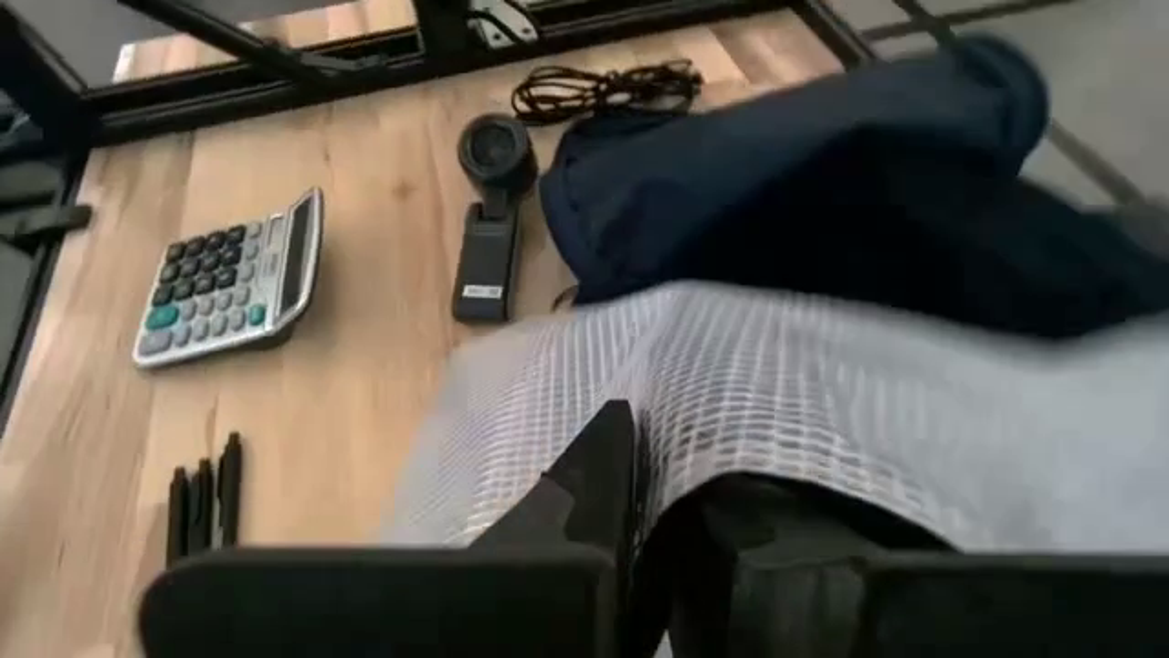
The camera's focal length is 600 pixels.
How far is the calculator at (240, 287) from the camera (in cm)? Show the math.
Real size ≈ 14.0 cm
Endpoints: (139, 327), (318, 257)
Apparent size = √((318 − 139)² + (327 − 257)²) = 192 px
Distance from the camera = focal length × real size / apparent size = 600 × 14.0 / 192 = 43.8 cm
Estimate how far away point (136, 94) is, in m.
0.564
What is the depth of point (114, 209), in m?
0.511
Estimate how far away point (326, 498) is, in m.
0.356
